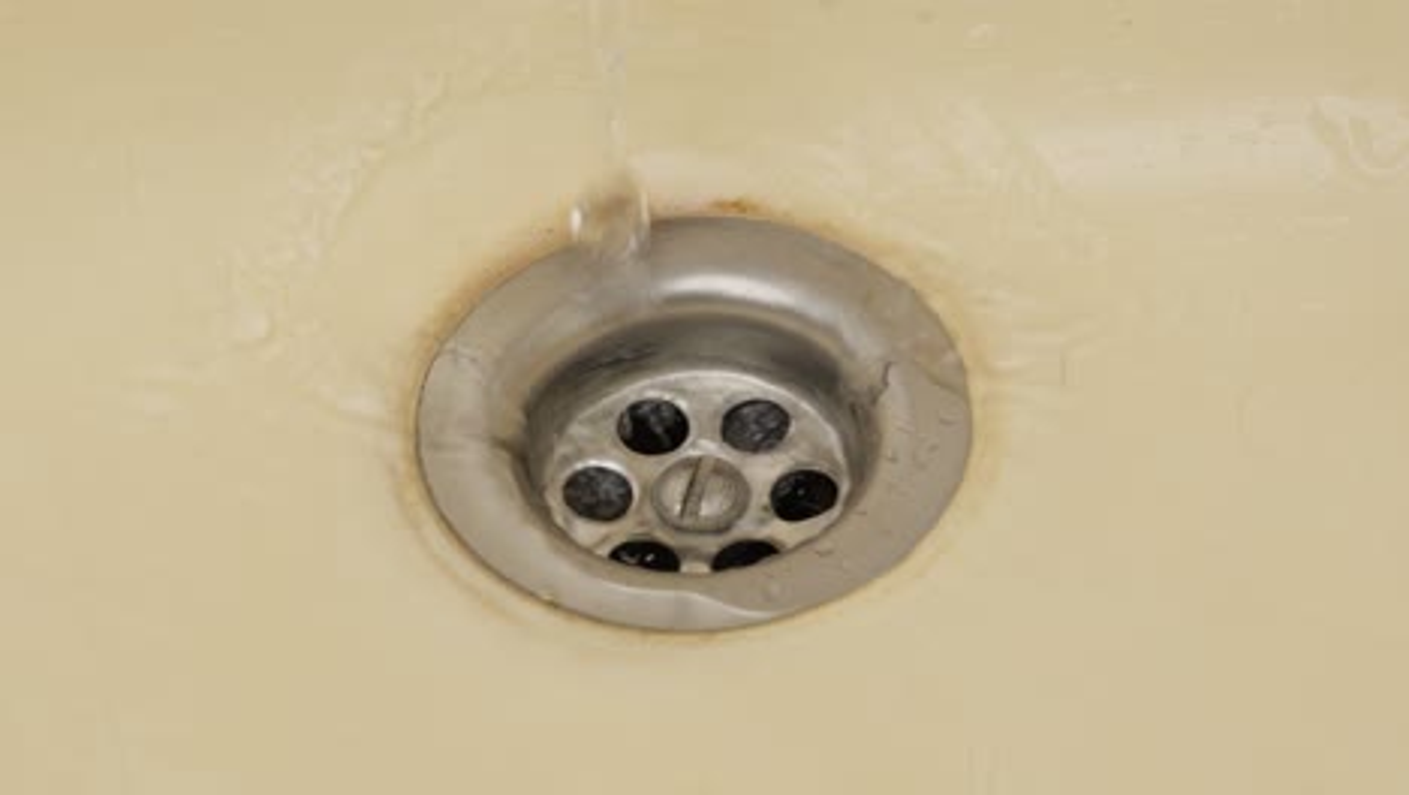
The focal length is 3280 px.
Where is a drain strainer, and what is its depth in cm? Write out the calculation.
Position in the image: (696, 429)
Opposite edges: (419, 447), (967, 405)
Span in the image = sqrt((967 - 419)^2 + (447 - 405)^2) = 550 px
Real span: about 7.0 cm
Depth = focal length * real span / span in the image = 3280 * 7.0 / 550 = 41.7 cm
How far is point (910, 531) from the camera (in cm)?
39.7
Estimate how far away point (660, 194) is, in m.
0.44
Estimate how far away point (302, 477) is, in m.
0.41
